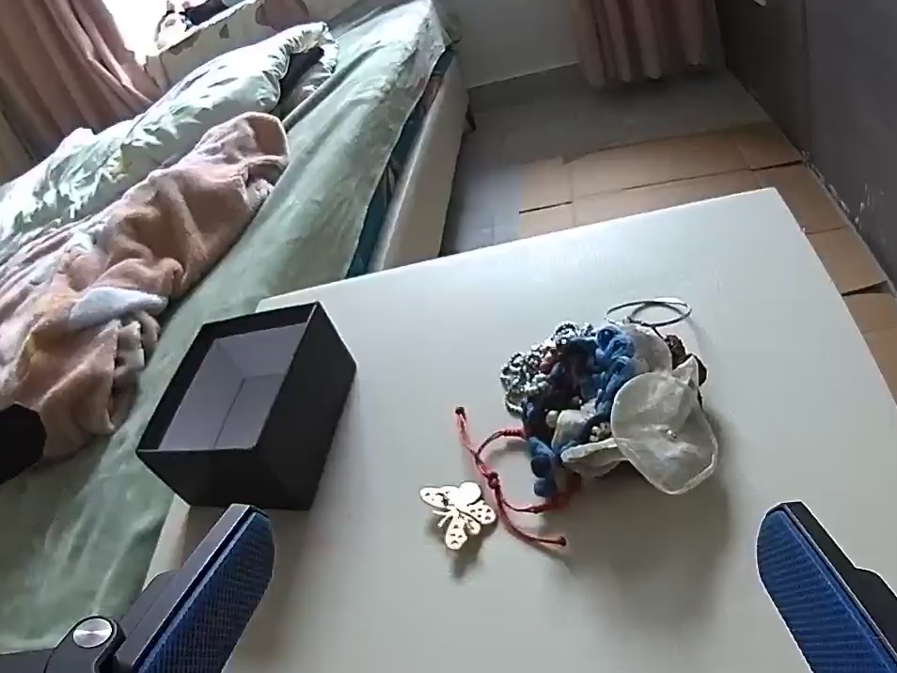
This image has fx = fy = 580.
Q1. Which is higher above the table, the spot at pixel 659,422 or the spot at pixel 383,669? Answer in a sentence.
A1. Of the spot at pixel 659,422 and the spot at pixel 383,669, the spot at pixel 659,422 is higher.

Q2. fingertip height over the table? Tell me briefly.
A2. The fingertips are 12.3 centimeters off the table.

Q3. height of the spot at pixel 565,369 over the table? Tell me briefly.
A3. The spot at pixel 565,369 is 2.9 centimeters above the table.

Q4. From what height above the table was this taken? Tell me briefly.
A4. The camera is 23.3 centimeters above the table.

